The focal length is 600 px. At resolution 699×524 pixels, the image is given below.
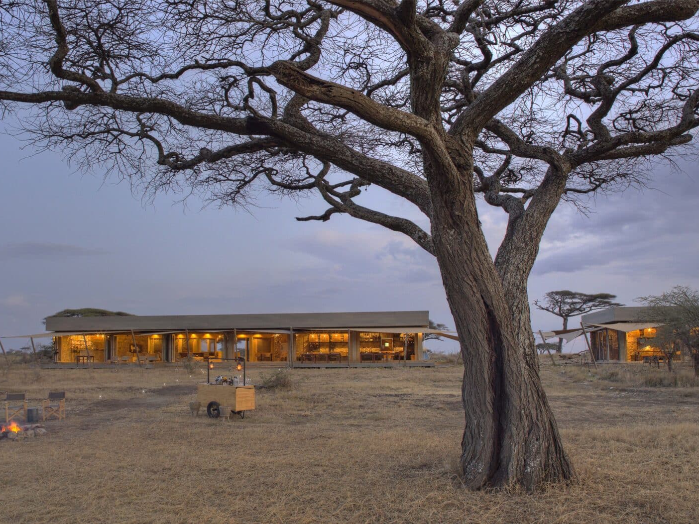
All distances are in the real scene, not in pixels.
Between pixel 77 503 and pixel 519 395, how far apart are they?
13.3 feet

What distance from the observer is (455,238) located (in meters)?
5.33

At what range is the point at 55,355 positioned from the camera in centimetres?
3546

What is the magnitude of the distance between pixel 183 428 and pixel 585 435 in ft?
20.7

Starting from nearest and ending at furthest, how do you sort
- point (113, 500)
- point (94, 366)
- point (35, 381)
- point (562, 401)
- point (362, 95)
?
1. point (362, 95)
2. point (113, 500)
3. point (562, 401)
4. point (35, 381)
5. point (94, 366)

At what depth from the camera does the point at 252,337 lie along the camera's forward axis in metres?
35.0

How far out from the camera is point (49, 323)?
1330 inches

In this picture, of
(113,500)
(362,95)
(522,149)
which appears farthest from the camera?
(522,149)

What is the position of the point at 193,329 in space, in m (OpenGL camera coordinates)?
(-8.39, -3.65, -32.02)

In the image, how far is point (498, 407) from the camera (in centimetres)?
540

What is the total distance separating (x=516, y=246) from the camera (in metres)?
6.03

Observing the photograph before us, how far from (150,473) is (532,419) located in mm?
4084

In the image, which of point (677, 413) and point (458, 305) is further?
point (677, 413)

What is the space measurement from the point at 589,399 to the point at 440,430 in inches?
280

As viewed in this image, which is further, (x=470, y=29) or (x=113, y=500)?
(x=470, y=29)

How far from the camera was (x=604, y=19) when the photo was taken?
4895 mm

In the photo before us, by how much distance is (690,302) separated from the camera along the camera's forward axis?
21.6 metres

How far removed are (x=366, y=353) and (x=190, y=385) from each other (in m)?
13.7

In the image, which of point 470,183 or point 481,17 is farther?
point 481,17

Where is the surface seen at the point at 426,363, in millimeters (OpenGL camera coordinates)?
(3912, -5145, -30660)

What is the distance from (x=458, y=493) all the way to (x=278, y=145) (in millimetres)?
3676

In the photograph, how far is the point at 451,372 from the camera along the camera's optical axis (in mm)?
26127

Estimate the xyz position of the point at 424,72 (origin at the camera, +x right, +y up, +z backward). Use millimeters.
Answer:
(624, 1575, -5024)
